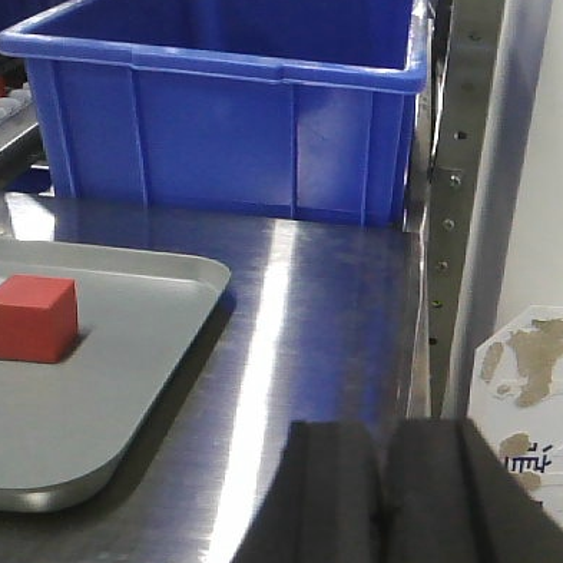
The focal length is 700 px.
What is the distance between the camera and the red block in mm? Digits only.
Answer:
363
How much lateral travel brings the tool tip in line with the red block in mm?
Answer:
179 to the left
